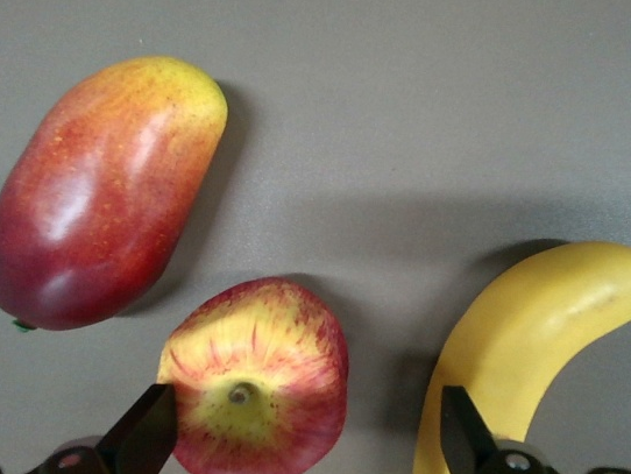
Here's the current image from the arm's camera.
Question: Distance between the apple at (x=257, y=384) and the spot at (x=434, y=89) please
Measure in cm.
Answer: Just about 14.3 cm.

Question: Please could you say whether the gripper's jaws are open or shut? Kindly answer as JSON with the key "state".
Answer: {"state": "open"}

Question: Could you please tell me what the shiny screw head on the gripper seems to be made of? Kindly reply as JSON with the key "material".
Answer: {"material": "metal"}

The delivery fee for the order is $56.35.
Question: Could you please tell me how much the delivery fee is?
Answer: $56.35

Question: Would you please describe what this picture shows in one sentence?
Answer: A mango, an apple and a banana lie on a plain grey surface, with the two black fingers of a gripper at the bottom edge.

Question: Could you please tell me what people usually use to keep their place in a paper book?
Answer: A bookmark

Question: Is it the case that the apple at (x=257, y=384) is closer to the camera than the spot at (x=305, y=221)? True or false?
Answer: True.

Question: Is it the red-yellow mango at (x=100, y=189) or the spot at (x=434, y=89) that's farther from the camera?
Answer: The spot at (x=434, y=89) is further away.

